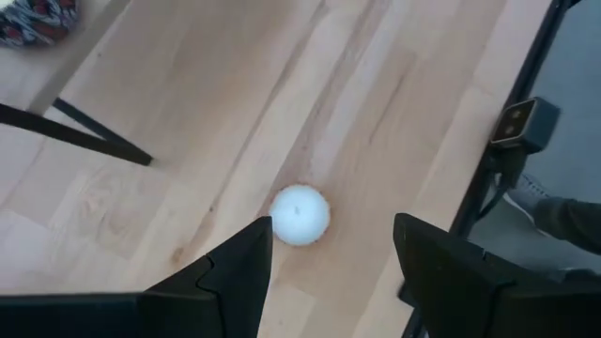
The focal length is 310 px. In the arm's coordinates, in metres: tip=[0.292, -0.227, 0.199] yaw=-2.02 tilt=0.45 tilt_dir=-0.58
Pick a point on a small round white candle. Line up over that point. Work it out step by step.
Small round white candle: pixel (300, 215)
Where the gripper would land: (303, 210)
Gap right in the picture ≈ -0.002 m
Gap up in the picture ≈ -0.004 m
Picture right, in the arm's axes = (cos(yaw), sin(yaw)) = (cos(-2.02), sin(-2.02)) = (-0.434, -0.901)
Picture up, in the arm's axes = (-sin(yaw), cos(yaw)) = (0.901, -0.434)
Move = gap right · picture right + gap up · picture up = -0.002 · (-0.434, -0.901) + (-0.004) · (0.901, -0.434) = (-0.003, 0.004) m
Target = tip + move = (0.292, -0.227) + (-0.003, 0.004) = (0.289, -0.223) m
Length of the move = √((-0.003)² + 0.004²) = 0.005 m
Already lined up (within 0.02 m)? 0.005 < 0.02, so yes
